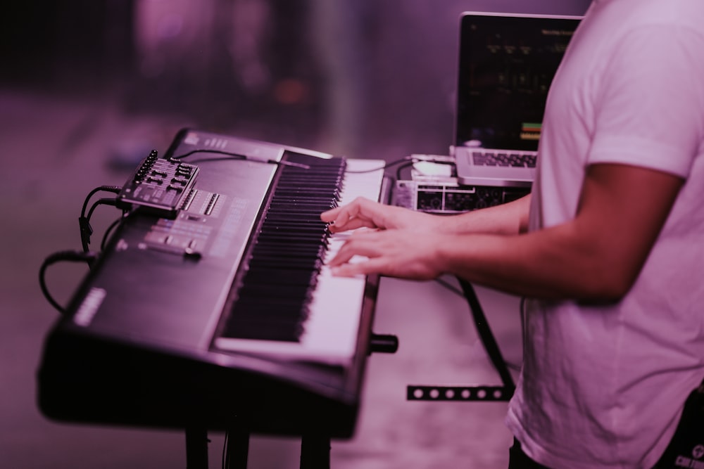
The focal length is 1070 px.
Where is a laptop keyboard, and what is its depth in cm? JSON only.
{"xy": [503, 159], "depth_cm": 172.0}
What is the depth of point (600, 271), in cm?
106.5
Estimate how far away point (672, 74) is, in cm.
102.9
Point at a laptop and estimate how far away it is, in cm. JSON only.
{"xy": [504, 93], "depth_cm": 182.1}
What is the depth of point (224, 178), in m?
1.423
